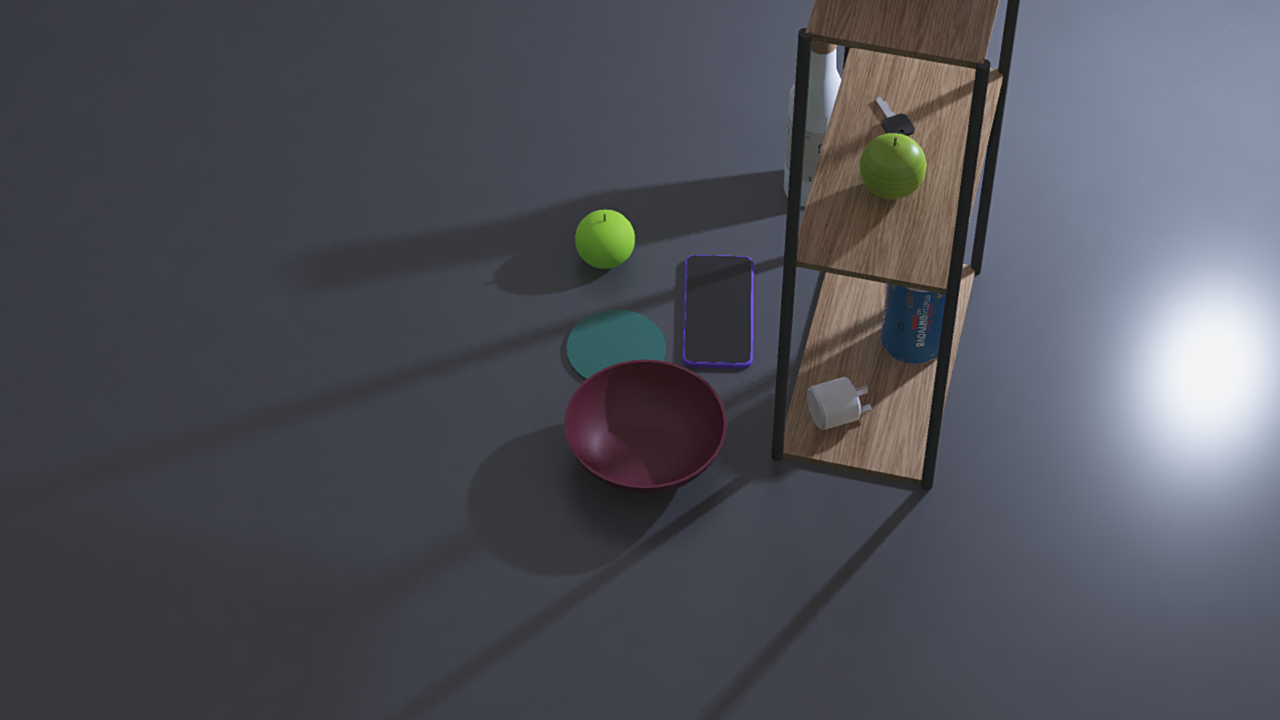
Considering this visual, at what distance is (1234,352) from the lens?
2.956 metres

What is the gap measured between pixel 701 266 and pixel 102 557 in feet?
2.260

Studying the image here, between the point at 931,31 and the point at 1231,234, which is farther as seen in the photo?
the point at 1231,234

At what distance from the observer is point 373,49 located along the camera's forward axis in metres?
3.228

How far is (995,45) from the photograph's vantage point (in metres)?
3.236

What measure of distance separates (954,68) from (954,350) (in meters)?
0.312

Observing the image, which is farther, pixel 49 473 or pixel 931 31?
pixel 49 473

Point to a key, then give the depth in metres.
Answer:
(895, 121), 2.746 metres

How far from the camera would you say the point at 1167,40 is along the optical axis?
10.635 feet

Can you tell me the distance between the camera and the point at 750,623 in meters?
2.744

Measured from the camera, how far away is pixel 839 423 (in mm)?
2866

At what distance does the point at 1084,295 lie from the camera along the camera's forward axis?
118.27 inches

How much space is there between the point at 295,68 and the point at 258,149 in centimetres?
12.7

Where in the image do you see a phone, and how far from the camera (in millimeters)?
(718, 312), 2977 millimeters

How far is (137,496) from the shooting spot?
2.836 m

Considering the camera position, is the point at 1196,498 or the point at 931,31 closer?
the point at 931,31

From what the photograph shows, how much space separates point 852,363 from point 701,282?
0.611 ft

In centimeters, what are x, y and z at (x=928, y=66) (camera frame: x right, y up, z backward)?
(27.9, 28.4, -279.7)

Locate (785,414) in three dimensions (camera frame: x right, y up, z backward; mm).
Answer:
(142, -53, -2813)
